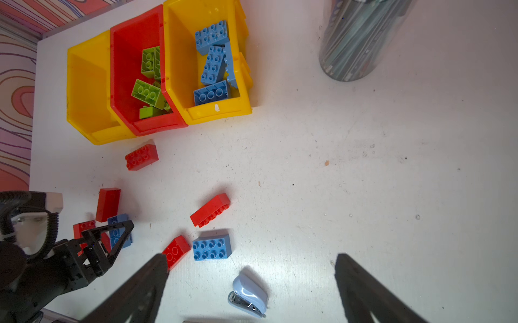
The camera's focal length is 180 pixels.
### Ignoring left-right and up-down, how far ahead of the fingers along the gripper's pointing direction is the stray blue brick @ <211, 248>?
15 cm

### How far am I from the red lego @ <144, 156>, measured at the fingertips?
34 cm

### Figure out whether the stray blue brick @ <211, 248> lies left or right of the hand.
Left

